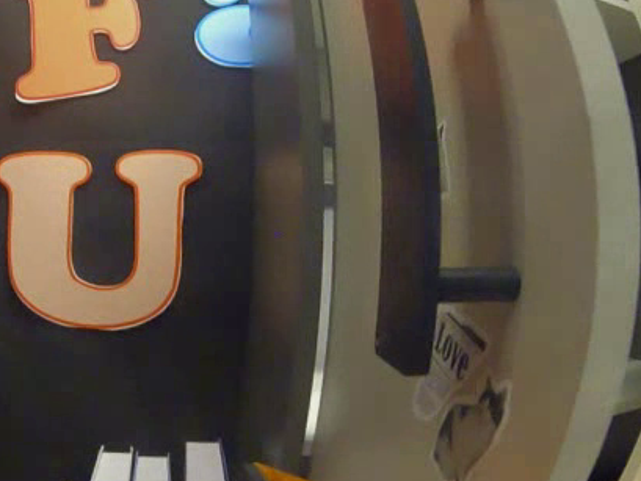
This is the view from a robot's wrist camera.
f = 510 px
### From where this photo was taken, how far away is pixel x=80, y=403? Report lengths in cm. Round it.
70 centimeters

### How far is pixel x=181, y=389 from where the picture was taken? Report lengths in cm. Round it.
73 centimeters

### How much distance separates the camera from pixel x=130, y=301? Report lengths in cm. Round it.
71 centimeters

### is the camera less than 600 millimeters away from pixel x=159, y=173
no

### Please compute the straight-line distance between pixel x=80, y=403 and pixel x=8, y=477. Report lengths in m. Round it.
0.24 meters

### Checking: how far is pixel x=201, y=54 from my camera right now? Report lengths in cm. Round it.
74 centimeters

